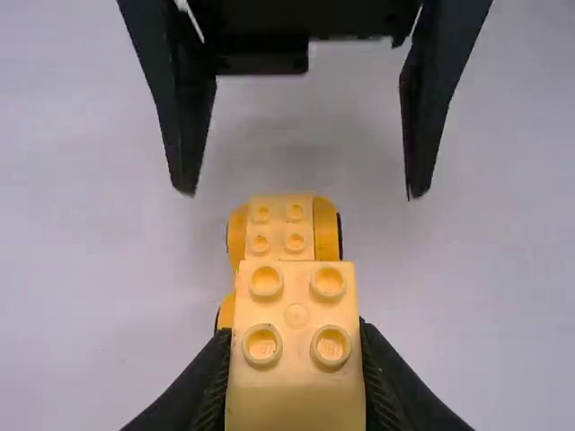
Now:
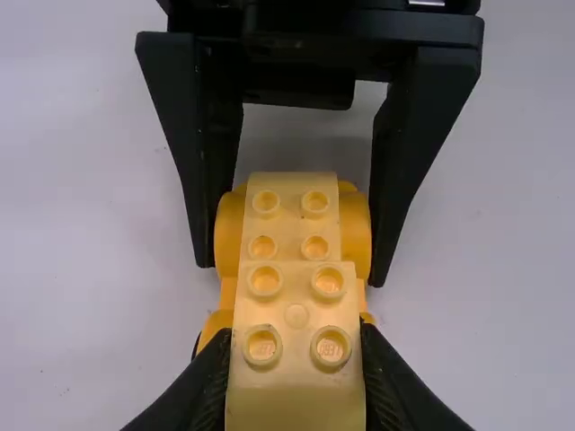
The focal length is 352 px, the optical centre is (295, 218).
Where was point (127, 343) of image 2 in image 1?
[154, 331]
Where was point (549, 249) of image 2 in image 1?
[469, 241]
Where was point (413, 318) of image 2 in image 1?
[365, 299]
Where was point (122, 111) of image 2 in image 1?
[141, 160]
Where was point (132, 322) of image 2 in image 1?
[157, 316]
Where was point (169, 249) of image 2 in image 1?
[182, 261]
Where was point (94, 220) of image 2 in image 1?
[125, 244]
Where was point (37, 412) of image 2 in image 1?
[94, 383]
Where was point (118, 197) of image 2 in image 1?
[141, 225]
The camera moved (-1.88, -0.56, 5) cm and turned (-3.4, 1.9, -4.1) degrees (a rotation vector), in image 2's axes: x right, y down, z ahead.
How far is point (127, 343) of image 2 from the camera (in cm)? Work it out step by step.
In image 1: (154, 331)
Lens distortion: small
With the camera's turn undone = (154, 331) rotated by (3.4, -1.9, 4.1) degrees = (136, 299)
Disparity in y = 299 - 343 = -44 px
Pixels from centre = 299 - 218 = 81 px
Depth = (focal length * move down - pixels from centre * move ahead) / disparity = (352 * (-0.56) - 81 * 5) / (-44) = (-197.12 - 405) / (-44) = -602.12 / (-44) = 13.7 cm
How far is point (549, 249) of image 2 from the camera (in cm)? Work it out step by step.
In image 1: (469, 241)
Lens distortion: small
With the camera's turn undone = (469, 241) rotated by (3.4, -1.9, 4.1) degrees = (453, 232)
Disparity in x = 453 - 549 = -96 px
Pixels from centre = 453 - 295 = 158 px
Depth = (focal length * move right - pixels from centre * move ahead) / disparity = (352 * (-1.88) - 158 * 5) / (-96) = (-661.76 - 790) / (-96) = -1451.76 / (-96) = 15.1 cm
